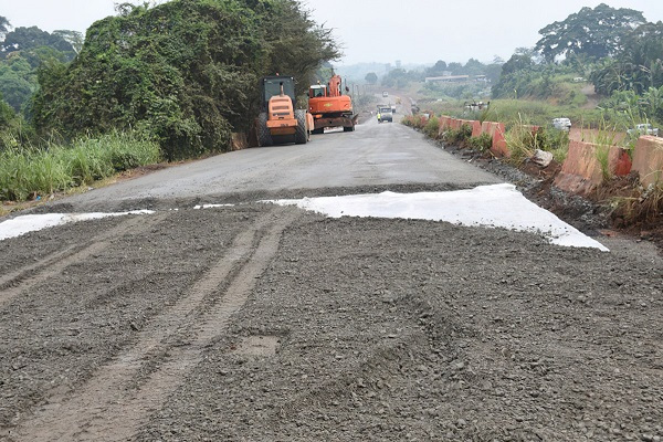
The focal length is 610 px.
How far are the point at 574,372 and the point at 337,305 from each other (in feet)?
4.93

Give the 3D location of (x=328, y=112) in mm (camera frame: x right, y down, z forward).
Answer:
(-143, -5647, 31719)

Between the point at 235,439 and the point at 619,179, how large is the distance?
5.51 meters

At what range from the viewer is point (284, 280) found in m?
4.43

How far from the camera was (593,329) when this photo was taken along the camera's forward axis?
3236mm

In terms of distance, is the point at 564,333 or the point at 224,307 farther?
the point at 224,307

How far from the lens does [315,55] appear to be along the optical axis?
30594mm

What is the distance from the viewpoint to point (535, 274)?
4.24 meters

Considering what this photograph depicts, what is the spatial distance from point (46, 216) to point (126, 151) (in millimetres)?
6678

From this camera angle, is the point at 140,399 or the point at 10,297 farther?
the point at 10,297

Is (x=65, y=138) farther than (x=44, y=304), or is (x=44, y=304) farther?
(x=65, y=138)

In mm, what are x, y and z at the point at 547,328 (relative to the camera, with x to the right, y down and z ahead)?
(1159, 578, 3279)

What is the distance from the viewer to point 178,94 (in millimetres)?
19625

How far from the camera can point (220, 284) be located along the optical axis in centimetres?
440

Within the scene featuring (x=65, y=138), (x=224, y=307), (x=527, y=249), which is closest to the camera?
(x=224, y=307)

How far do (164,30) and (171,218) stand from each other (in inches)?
629

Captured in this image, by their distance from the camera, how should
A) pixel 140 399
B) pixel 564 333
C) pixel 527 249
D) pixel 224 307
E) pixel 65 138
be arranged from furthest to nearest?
pixel 65 138, pixel 527 249, pixel 224 307, pixel 564 333, pixel 140 399

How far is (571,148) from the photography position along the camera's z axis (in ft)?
25.5

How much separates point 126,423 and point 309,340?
1063mm

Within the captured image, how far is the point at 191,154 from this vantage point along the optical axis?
1995 centimetres

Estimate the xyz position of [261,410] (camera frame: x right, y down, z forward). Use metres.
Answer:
(-0.29, 0.79, 2.53)

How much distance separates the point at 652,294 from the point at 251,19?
23.1 metres

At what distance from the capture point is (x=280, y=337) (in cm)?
336
